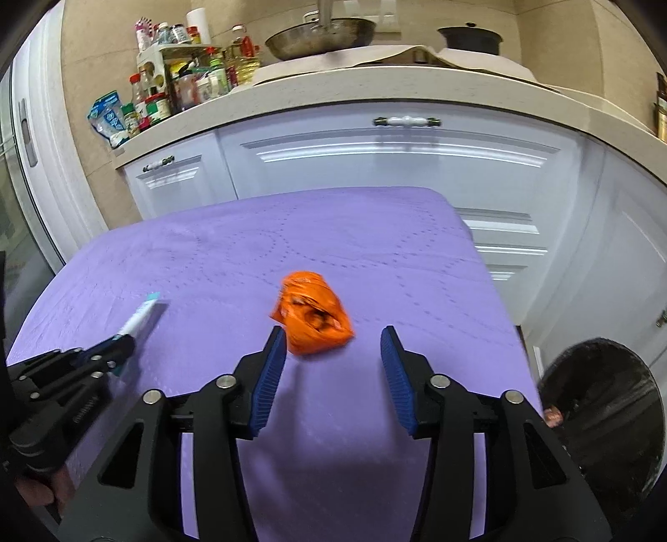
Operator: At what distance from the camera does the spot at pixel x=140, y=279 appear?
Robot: 25.2 cm.
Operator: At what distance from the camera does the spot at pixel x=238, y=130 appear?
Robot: 45.3 cm.
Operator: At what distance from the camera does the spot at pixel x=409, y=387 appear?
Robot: 7.6 cm.
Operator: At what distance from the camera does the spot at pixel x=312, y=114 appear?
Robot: 41.2 cm.
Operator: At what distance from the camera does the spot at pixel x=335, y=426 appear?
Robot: 11.9 cm.
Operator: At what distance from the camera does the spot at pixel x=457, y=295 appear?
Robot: 17.8 cm.
